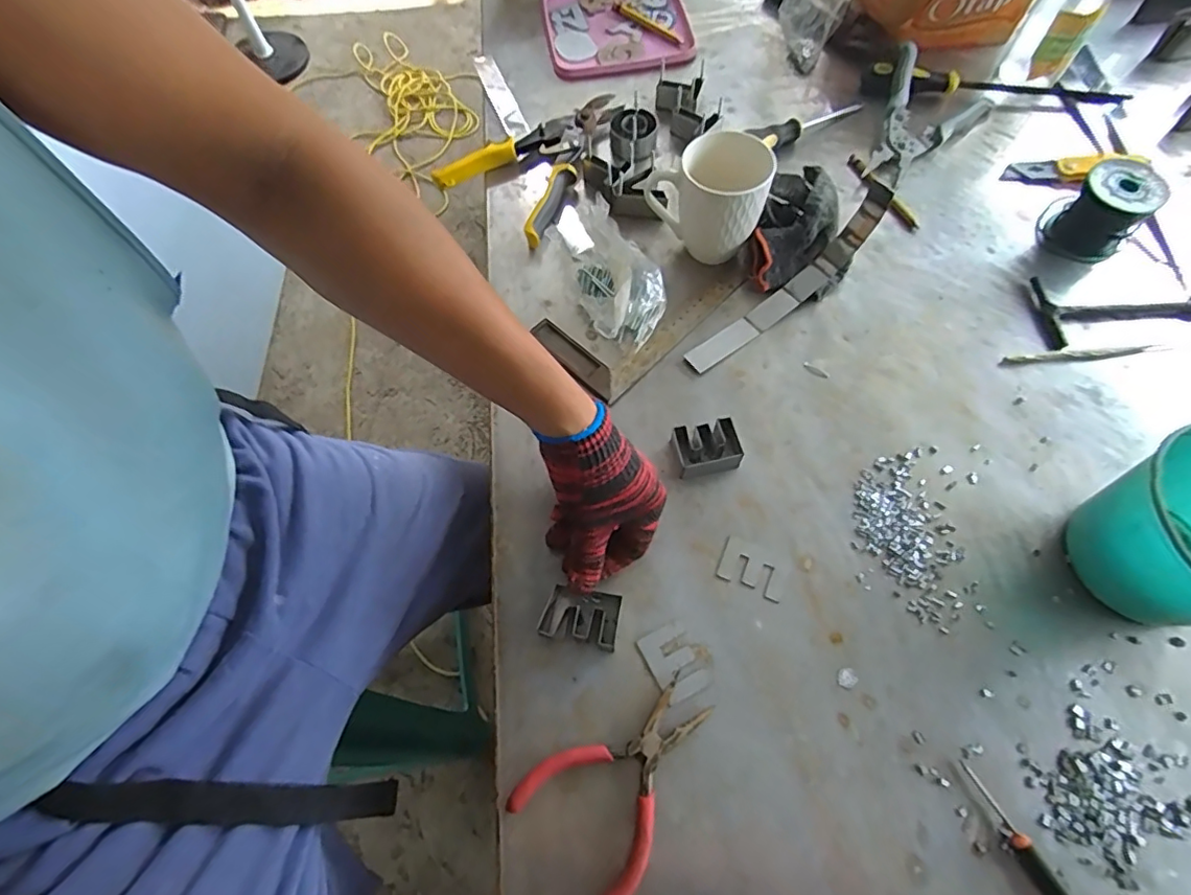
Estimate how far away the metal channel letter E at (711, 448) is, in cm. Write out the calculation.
Edge pixels: (674, 455), (740, 441)
Actual size ≈ 5.8 cm
Apparent size = √((740 - 674)² + (455 - 441)²) = 67 px
Focal length ≈ 590 px
Depth = focal length · actual size / apparent size = 590 · 5.8 / 67 = 51.1 cm
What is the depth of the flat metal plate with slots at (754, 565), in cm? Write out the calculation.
Edge pixels: (720, 555), (783, 582)
Actual size ≈ 5.6 cm
Apparent size = √((783 - 720)² + (582 - 555)²) = 69 px
Depth = focal length · actual size / apparent size = 590 · 5.6 / 69 = 47.9 cm
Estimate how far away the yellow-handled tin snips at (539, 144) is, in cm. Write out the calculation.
Edge pixels: (621, 106), (527, 242)
Actual size ≈ 19.0 cm
Apparent size = √((621 - 527)² + (242 - 106)²) = 165 px
Depth = focal length · actual size / apparent size = 590 · 19.0 / 165 = 67.9 cm
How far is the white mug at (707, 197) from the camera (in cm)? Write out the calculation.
Edge pixels: (671, 230), (769, 145)
Actual size ≈ 12.8 cm
Apparent size = √((769 - 671)² + (230 - 145)²) = 130 px
Depth = focal length · actual size / apparent size = 590 · 12.8 / 130 = 58.1 cm
